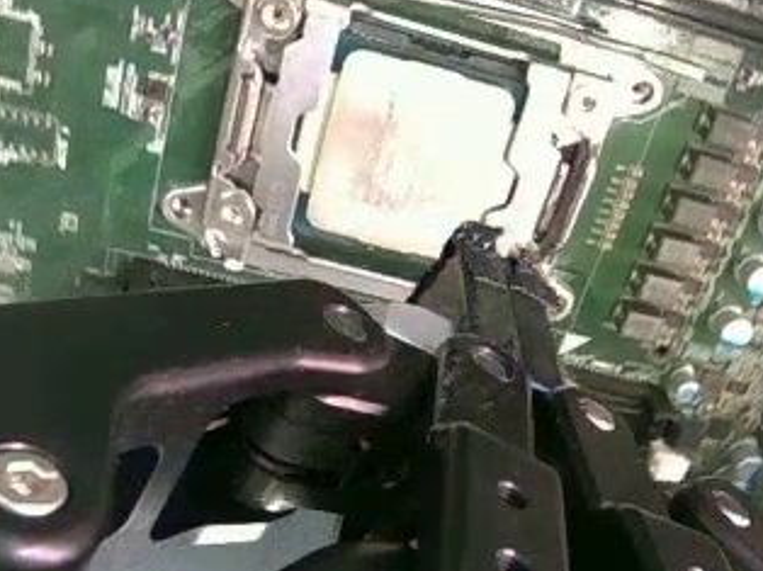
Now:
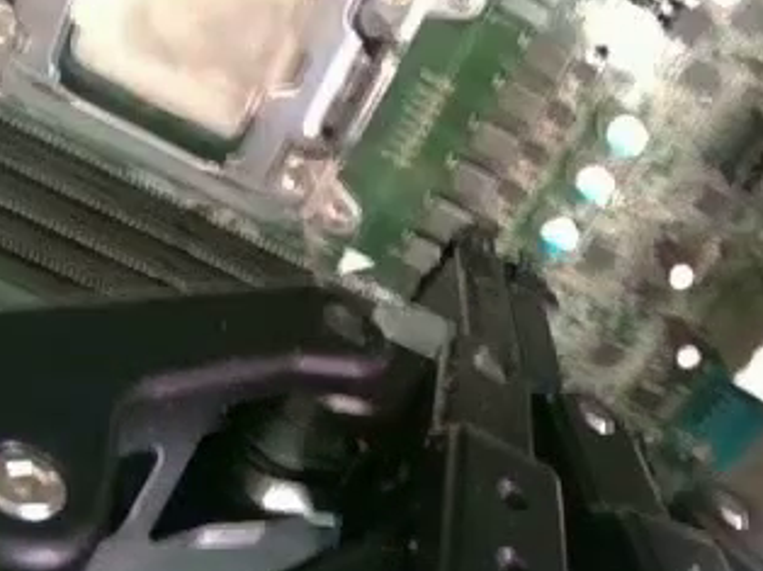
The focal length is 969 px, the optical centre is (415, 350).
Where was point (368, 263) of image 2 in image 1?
[584, 340]
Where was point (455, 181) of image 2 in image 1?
[658, 253]
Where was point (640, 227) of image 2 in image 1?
out of view
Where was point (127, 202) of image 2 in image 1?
hidden
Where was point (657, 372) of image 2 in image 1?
out of view
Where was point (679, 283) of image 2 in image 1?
out of view
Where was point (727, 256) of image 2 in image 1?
out of view
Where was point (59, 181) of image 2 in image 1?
hidden
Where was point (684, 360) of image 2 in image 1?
out of view
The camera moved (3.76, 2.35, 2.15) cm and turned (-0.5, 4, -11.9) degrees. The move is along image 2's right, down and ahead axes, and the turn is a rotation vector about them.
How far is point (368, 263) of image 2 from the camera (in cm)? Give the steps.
Match in image 1: (584, 340)
Lens distortion: small
Without the rotation = (584, 340) rotated by (0.5, -4, 11.9) degrees = (515, 360)
Parallax in x = 515 - 368 = 147 px
Pixels from centre = 515 - 415 = 100 px
Depth = (focal length * move right - pixels from centre * move ahead) / parallax = (969 * 3.76 - 100 * 2.15) / 147 = (3643.44 - 215) / 147 = 3428.44 / 147 = 23.3 cm
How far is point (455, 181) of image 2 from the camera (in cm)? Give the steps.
Match in image 1: (658, 253)
Lens distortion: small
Without the rotation = (658, 253) rotated by (0.5, -4, 11.9) degrees = (603, 291)
Parallax in x = 603 - 455 = 148 px
Pixels from centre = 603 - 415 = 188 px
Depth = (focal length * move right - pixels from centre * move ahead) / parallax = (969 * 3.76 - 188 * 2.15) / 148 = (3643.44 - 404.2) / 148 = 3239.24 / 148 = 21.9 cm
